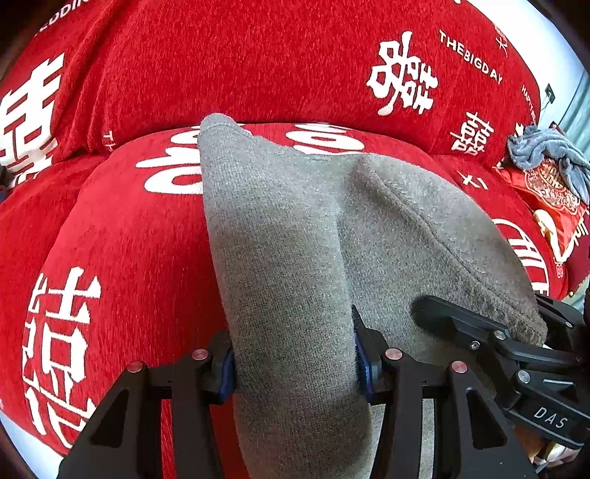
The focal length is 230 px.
Input: Seen from the camera, which is farther off, the red sofa seat @ (122, 235) or the small grey knit garment @ (287, 235)?
A: the small grey knit garment
B: the red sofa seat
Output: B
Input: Seen from the camera, which is farther off, the sofa backrest @ (258, 62) or the spot at (462, 142)?
A: the spot at (462, 142)
B: the sofa backrest @ (258, 62)
Output: A
Input: Seen from the camera, which is farther off, the spot at (466, 174) or the spot at (293, 279)?
A: the spot at (466, 174)
B: the spot at (293, 279)
Output: A
Input: Seen from the camera, which is farther off, the spot at (195, 300) or the spot at (448, 176)?
A: the spot at (195, 300)
B: the spot at (448, 176)
Output: B
Input: Seen from the camera, which is farther off, the spot at (204, 314) or the spot at (387, 258)?
A: the spot at (204, 314)
B: the spot at (387, 258)
Output: A
Input: How far is the red sofa seat @ (122, 235) from the small grey knit garment @ (287, 235)?
A: 812 mm
B: 391 mm
C: 1687 mm
D: 188 mm
Output: D
Input: Straight-line distance, the sofa backrest @ (258, 62) to the spot at (204, 314)?
A: 363 mm
B: 561 mm
Output: A
